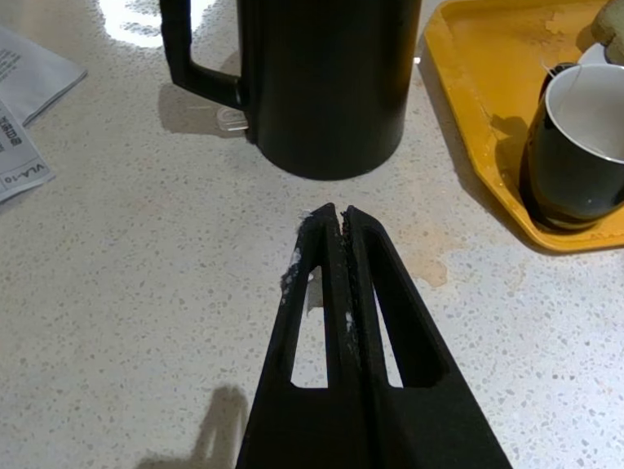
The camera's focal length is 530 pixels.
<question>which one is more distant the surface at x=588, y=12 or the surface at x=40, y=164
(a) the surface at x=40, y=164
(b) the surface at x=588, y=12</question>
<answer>b</answer>
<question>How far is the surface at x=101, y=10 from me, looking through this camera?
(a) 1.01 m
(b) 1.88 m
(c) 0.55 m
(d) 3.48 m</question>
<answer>c</answer>
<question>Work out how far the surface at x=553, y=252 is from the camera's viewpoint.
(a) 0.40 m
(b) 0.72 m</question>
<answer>a</answer>
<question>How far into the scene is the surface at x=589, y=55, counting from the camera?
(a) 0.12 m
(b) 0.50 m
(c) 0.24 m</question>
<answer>b</answer>
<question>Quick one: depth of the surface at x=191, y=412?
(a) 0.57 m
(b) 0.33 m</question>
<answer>b</answer>
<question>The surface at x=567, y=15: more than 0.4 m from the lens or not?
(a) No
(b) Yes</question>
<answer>b</answer>
